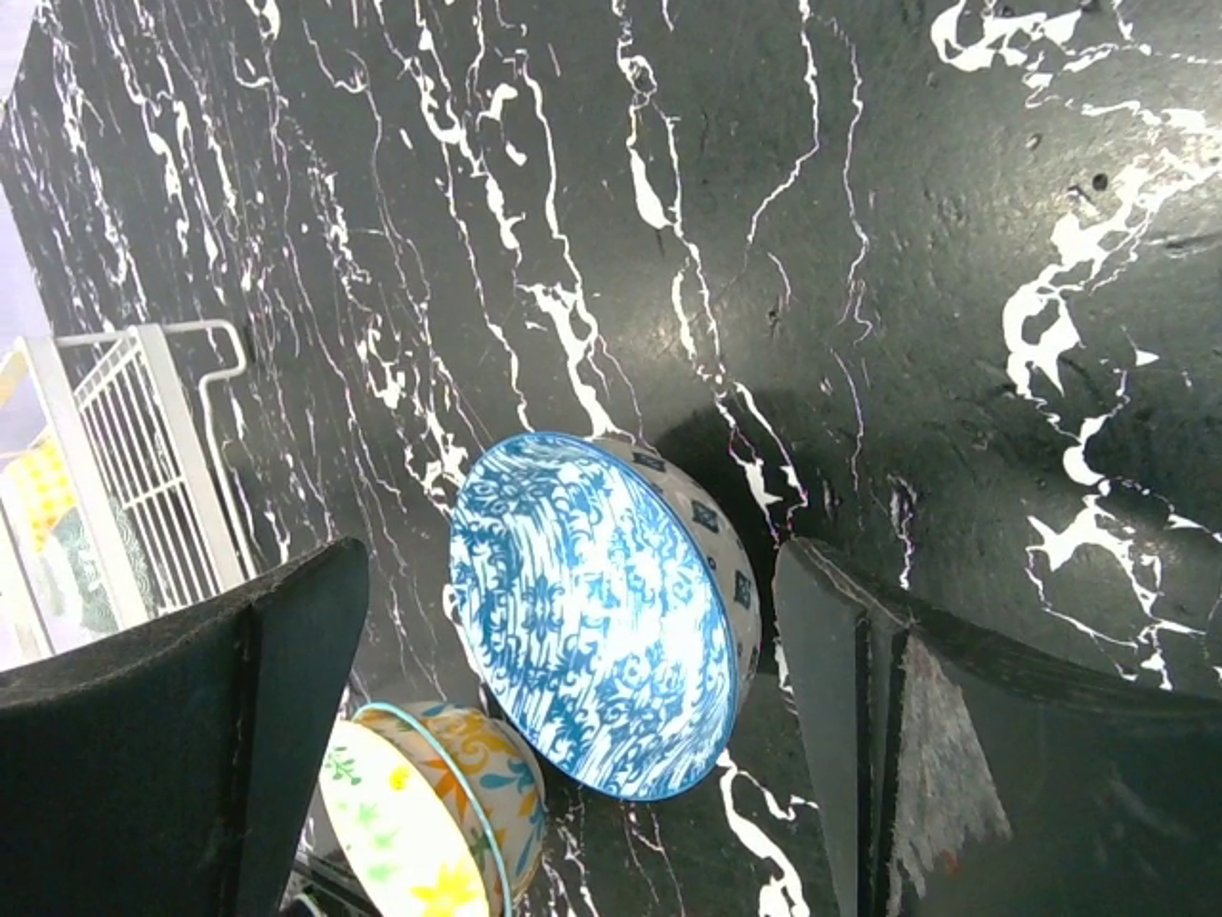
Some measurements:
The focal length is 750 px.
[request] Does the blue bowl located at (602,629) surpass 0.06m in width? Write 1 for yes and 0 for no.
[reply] 1
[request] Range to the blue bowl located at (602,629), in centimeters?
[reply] 28.1cm
